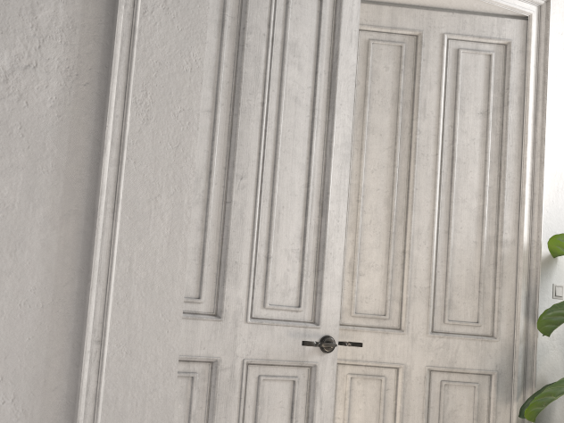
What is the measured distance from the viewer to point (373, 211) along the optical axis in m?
4.17

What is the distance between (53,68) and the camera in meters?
3.09

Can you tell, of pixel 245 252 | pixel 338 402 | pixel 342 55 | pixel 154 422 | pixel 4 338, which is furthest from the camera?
pixel 338 402

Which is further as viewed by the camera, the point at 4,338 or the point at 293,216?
the point at 293,216

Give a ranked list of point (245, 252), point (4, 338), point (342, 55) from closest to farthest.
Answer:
point (4, 338) < point (245, 252) < point (342, 55)

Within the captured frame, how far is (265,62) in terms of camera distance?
3570 mm

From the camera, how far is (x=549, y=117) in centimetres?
438

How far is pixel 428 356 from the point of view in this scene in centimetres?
408

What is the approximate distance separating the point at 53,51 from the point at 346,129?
139 cm

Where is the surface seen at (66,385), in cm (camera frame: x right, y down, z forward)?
(-83, 67, 300)

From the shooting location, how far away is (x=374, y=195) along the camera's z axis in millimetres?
4186

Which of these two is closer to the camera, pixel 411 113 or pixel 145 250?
pixel 145 250

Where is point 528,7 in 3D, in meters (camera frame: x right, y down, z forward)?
(1.34, -1.10, 4.36)

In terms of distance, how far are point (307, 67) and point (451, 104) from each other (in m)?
0.99

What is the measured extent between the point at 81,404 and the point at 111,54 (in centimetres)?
139

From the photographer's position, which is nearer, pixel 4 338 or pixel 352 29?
pixel 4 338

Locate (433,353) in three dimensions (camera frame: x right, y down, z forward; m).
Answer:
(0.78, 0.74, 4.09)

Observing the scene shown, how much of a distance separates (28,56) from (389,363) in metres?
2.29

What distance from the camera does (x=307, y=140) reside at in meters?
3.67

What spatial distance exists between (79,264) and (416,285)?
1.83m

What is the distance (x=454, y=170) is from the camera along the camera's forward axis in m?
4.24

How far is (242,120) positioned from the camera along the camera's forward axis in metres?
3.49

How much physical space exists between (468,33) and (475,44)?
71 mm
